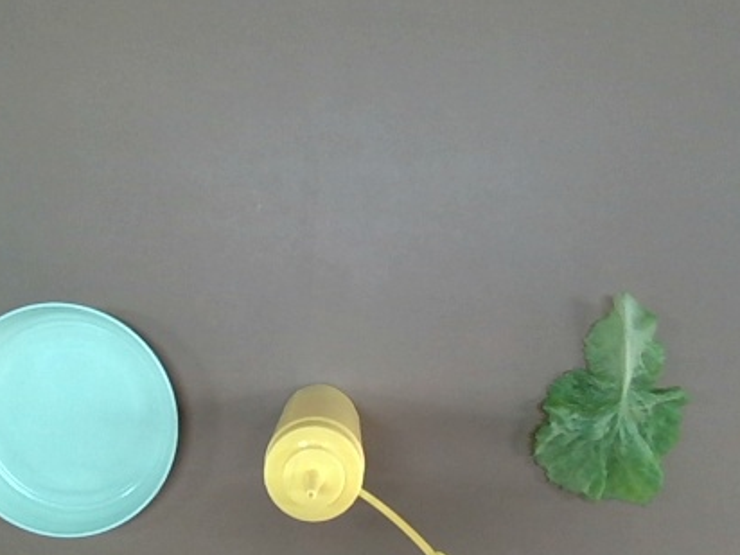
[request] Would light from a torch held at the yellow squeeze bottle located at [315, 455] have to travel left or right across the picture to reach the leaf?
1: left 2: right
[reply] 2: right
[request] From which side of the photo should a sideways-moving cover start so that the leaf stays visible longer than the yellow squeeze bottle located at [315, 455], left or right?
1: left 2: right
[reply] 1: left
